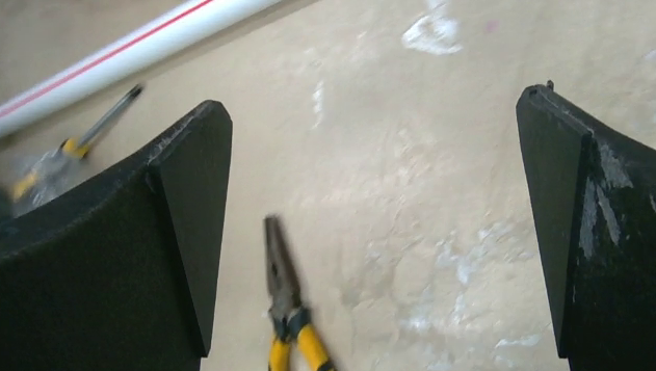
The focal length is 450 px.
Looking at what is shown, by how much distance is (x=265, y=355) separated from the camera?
1.035 feet

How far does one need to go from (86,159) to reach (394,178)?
0.326m

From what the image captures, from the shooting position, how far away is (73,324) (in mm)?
75

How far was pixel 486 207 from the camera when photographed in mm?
266

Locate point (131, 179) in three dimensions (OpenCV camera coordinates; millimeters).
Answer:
(-39, -1, 93)

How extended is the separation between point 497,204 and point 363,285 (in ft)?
0.329

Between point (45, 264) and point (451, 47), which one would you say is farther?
point (451, 47)

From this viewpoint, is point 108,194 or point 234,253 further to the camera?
point 234,253

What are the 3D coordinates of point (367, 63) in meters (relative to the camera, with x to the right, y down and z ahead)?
(0.032, -0.097, 0.366)

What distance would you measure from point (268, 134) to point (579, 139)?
33.0cm

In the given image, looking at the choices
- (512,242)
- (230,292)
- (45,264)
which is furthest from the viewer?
(230,292)

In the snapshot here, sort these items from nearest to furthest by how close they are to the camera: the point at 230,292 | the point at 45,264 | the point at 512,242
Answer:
the point at 45,264 → the point at 512,242 → the point at 230,292

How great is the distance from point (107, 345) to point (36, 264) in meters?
0.022

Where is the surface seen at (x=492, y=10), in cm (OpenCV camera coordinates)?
(11.7, -12.4, 31.8)

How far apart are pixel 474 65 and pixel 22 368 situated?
0.994 feet

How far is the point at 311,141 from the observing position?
14.52 inches

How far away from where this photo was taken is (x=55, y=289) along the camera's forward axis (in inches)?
2.84

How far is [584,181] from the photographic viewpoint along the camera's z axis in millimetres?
89

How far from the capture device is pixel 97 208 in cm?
8.2

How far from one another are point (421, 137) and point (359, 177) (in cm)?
5.3

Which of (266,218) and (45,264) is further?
(266,218)

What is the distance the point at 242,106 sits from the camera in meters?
0.435

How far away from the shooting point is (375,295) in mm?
285
